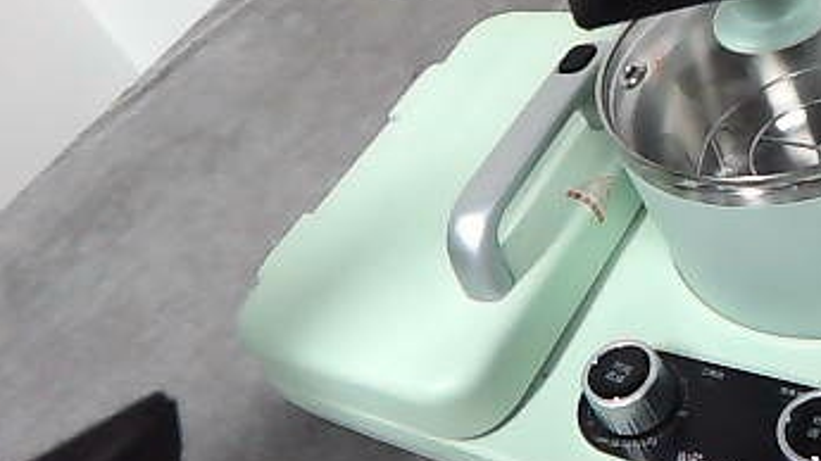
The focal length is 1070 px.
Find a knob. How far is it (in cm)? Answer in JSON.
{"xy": [629, 383], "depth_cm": 42.4}
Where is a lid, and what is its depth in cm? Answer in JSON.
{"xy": [724, 98], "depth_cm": 46.2}
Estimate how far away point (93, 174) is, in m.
0.90
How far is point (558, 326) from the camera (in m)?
0.47
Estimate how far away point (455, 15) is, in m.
0.86
